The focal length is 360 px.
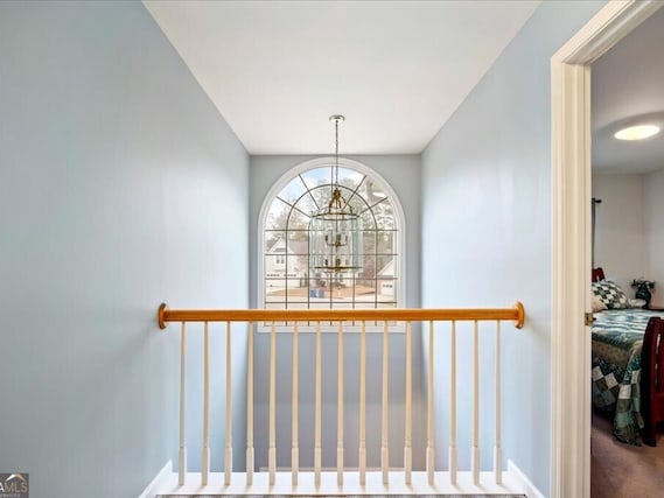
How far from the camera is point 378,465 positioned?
13.4 ft

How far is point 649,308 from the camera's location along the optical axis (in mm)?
4595

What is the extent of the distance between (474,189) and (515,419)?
140 centimetres

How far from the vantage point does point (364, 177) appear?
13.7 feet

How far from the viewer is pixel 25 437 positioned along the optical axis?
0.96 m

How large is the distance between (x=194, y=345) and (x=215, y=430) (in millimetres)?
797

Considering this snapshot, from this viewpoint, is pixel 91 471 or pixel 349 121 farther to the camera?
pixel 349 121

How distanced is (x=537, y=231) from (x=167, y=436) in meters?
2.04

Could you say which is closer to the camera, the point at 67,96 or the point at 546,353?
the point at 67,96

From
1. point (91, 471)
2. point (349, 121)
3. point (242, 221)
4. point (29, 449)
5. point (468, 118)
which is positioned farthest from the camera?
point (242, 221)

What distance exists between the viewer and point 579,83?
4.67 ft

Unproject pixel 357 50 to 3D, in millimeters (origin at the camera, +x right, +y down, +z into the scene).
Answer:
(140, -1083, 1941)

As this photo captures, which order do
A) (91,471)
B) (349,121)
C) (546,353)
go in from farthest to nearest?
(349,121)
(546,353)
(91,471)

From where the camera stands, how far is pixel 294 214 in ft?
13.8

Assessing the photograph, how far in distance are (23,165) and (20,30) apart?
36 cm

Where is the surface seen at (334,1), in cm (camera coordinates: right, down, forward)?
(1, -110, 158)

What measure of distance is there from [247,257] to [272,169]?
1.04m

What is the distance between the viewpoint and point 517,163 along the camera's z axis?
1.80 m

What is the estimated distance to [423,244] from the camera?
3.95 meters

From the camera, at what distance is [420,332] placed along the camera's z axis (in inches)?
156

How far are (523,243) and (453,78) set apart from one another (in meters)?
1.20

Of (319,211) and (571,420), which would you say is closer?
(571,420)

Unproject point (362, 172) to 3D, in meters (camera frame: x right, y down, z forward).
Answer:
(0.35, -0.89, 4.13)
